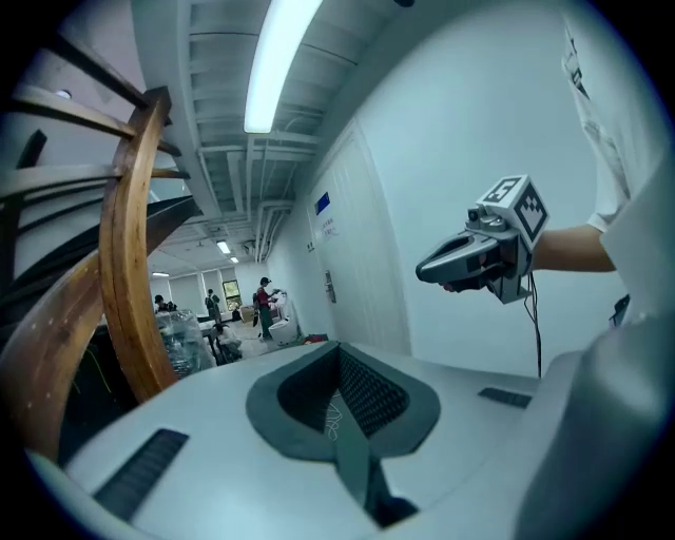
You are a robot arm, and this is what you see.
Operator: Say whether the spot at (226, 198) sits closer to the lens than the spot at (339, 212) does. Write 1 for yes and 0 for no.
Robot: 0
Operator: Say whether the spot at (449, 287) sits closer to the lens than the spot at (207, 190) does. Write 1 for yes and 0 for no.
Robot: 1
Operator: Say whether the spot at (373, 237) sits closer to the lens than the spot at (360, 256) does. Write 1 for yes and 0 for no.
Robot: 1
Operator: The spot at (301, 319) is how far from the camera in m? Number only.
Robot: 3.26
Operator: How far is it from the spot at (360, 256) over to the spot at (226, 198) in m? Number only.
Robot: 2.40
